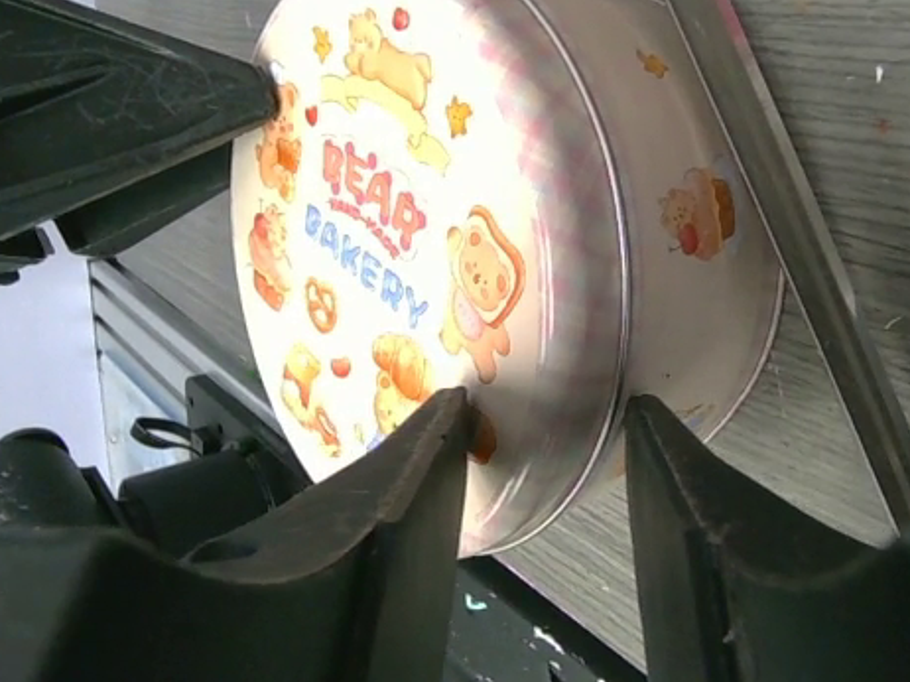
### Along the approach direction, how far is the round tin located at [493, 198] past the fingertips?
1.9 cm

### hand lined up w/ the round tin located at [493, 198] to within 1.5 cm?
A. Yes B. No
B

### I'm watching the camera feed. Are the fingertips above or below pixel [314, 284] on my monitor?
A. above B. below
B

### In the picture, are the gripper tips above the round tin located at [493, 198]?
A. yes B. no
B

